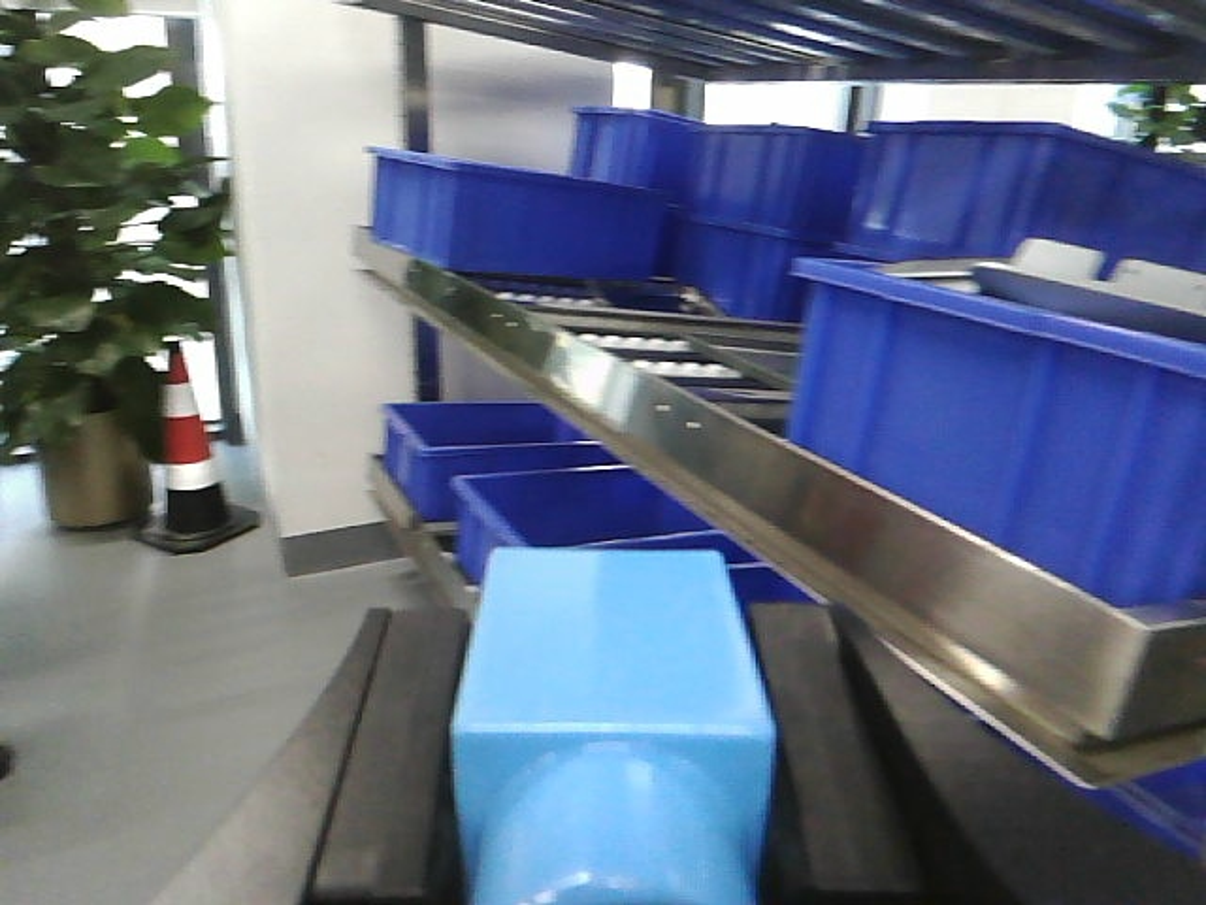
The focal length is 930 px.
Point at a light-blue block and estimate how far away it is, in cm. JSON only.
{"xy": [613, 724], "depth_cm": 8.7}
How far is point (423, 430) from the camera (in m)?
2.049
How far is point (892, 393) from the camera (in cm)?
70.0
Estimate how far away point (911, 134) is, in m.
1.251
